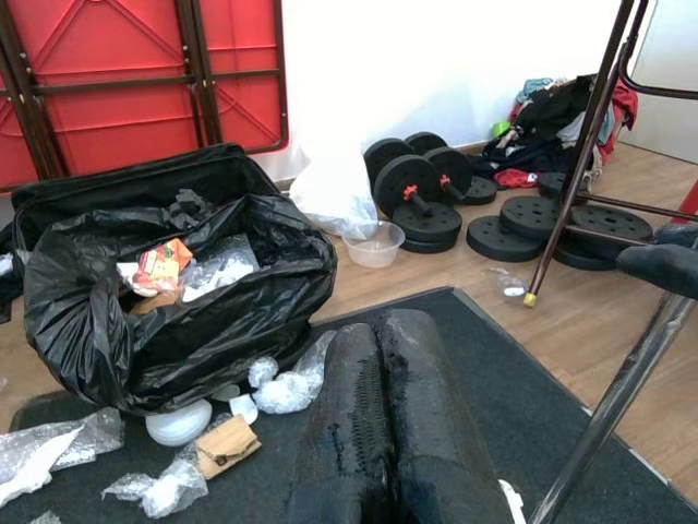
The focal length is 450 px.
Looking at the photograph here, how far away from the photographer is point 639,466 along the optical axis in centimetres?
71.1

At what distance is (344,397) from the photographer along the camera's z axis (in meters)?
0.07

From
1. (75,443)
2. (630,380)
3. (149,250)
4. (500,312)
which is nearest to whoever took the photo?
(630,380)

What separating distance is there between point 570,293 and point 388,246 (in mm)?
471

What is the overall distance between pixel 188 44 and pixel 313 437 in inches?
46.15

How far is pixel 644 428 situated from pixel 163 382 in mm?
818

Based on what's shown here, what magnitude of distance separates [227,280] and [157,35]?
0.63m

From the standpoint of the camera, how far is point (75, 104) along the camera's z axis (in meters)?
1.00

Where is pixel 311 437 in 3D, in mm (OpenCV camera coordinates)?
(-7, 28, 70)

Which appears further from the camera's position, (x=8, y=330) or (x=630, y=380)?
(x=8, y=330)

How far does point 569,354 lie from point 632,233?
43.4 centimetres

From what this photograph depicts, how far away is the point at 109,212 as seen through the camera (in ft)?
2.80

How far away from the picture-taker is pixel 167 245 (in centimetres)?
85.0

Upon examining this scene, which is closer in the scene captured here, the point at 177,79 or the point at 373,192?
the point at 177,79

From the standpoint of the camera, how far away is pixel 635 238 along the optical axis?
3.637 ft

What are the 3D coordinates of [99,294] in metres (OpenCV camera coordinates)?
(-0.382, 0.047, 0.653)

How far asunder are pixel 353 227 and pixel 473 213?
0.43m

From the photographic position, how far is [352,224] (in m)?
1.23

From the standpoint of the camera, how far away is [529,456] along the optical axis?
712 mm

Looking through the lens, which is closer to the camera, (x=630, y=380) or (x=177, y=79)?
(x=630, y=380)

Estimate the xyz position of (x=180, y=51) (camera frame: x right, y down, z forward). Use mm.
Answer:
(-424, -507, 1055)

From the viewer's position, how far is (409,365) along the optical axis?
0.07m

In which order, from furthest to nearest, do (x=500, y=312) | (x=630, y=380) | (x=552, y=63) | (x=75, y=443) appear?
(x=552, y=63) > (x=500, y=312) > (x=75, y=443) > (x=630, y=380)
